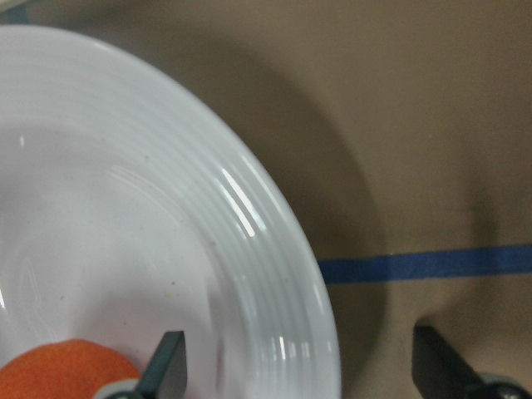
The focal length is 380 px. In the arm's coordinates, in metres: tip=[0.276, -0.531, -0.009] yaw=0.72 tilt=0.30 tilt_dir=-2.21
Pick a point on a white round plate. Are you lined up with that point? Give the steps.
White round plate: pixel (146, 226)
Spot straight below the gripper: (297, 341)
Offset right in the image ≈ -0.057 m
Offset up in the image ≈ 0.050 m
Image right, in the arm's axes = (cos(yaw), sin(yaw)) = (cos(0.72), sin(0.72)) = (0.752, 0.659)
Image up, in the arm's axes = (-sin(yaw), cos(yaw)) = (-0.659, 0.752)
Move = offset right · image right + offset up · image up = -0.057 · (0.752, 0.659) + 0.050 · (-0.659, 0.752) = (-0.076, 0.000) m
Target = tip + move = (0.276, -0.531) + (-0.076, 0.000) = (0.200, -0.531) m
Distance to move = √((-0.076)² + 0.000²) = 0.076 m
Lined up (within 0.02 m)? 0.076 ≥ 0.02, so no
